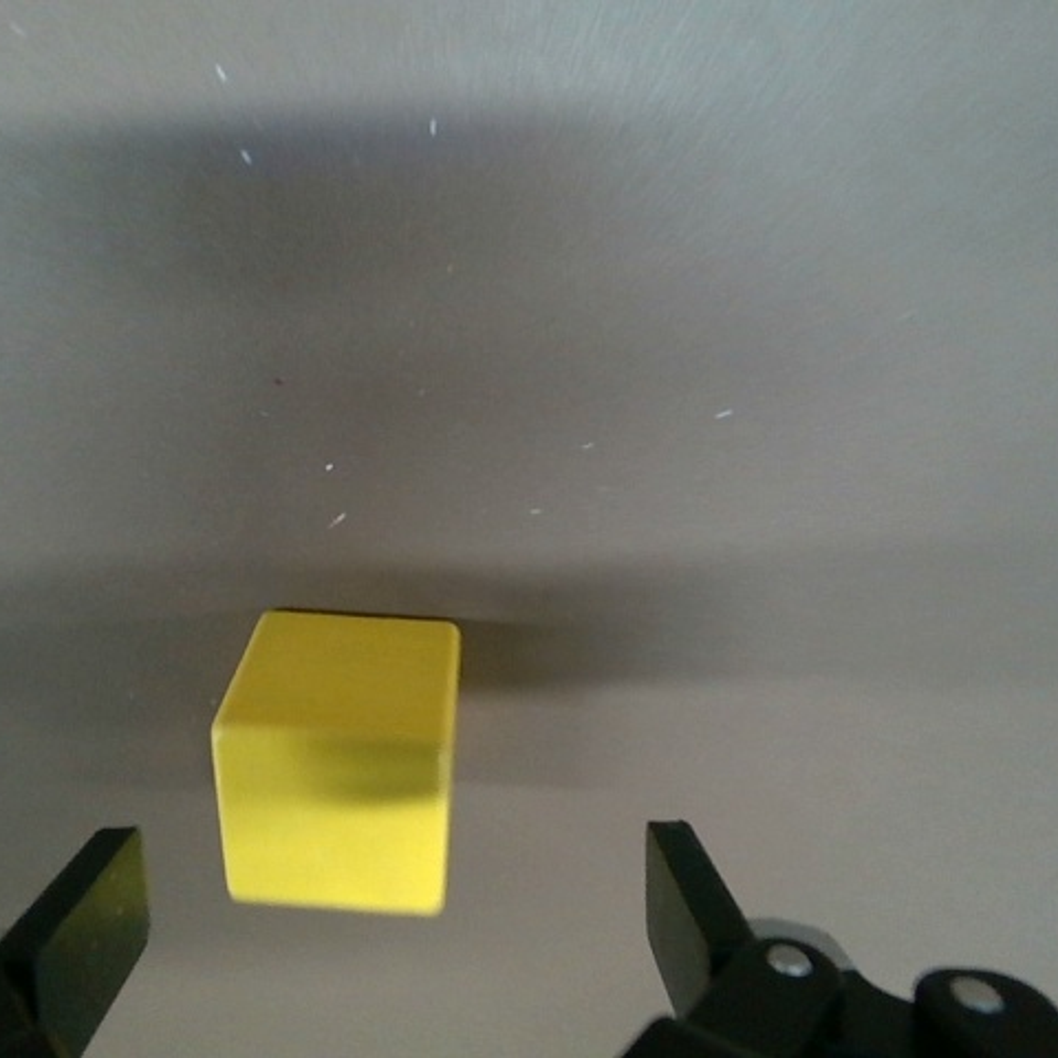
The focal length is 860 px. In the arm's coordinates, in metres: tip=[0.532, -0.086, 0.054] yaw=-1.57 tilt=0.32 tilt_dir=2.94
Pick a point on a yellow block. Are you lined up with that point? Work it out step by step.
Yellow block: at (331, 728)
Spot straight below the gripper: (408, 769)
Error right in the picture: about -0.017 m
Error up in the picture: about 0.008 m
Picture right, in the arm's axes = (cos(yaw), sin(yaw)) = (cos(-1.57), sin(-1.57)) = (0.001, -1.000)
Picture up, in the arm's axes = (-sin(yaw), cos(yaw)) = (1.000, 0.001)
Move = error right * picture right + error up * picture up = -0.017 * (0.001, -1.000) + 0.008 * (1.000, 0.001) = (0.008, 0.017) m
New position = tip + move = (0.532, -0.086) + (0.008, 0.017) = (0.540, -0.069) m
Length of the move = sqrt(0.008^2 + 0.017^2) = 0.019 m
Lined up (within 0.02 m)? 0.019 < 0.02, so yes
